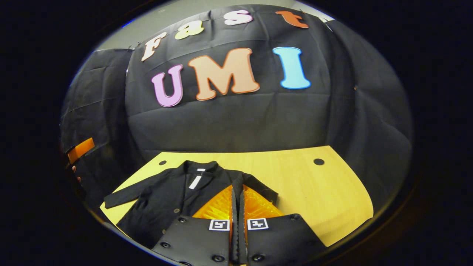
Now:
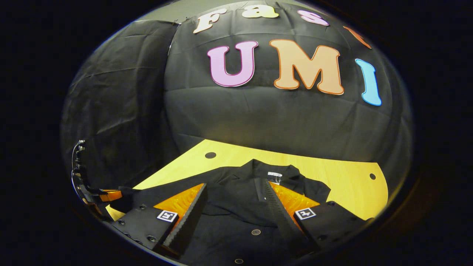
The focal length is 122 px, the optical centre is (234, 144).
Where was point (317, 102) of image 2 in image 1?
[236, 103]
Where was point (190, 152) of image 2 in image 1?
[149, 163]
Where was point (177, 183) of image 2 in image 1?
[139, 183]
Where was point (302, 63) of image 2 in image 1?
[215, 74]
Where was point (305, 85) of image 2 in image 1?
[220, 92]
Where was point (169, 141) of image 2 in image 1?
[139, 157]
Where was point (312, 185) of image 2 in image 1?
[229, 175]
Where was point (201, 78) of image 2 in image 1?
[150, 102]
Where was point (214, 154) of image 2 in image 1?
[165, 161]
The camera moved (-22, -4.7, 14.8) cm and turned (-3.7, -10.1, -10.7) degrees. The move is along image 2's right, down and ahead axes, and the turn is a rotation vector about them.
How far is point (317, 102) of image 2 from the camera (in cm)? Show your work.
In image 1: (236, 103)
Lens distortion: too large to triangulate
Estimated depth ≈ 43.9 cm
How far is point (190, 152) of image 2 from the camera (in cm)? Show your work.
In image 1: (149, 163)
Lens distortion: too large to triangulate
Estimated depth ≈ 60.8 cm
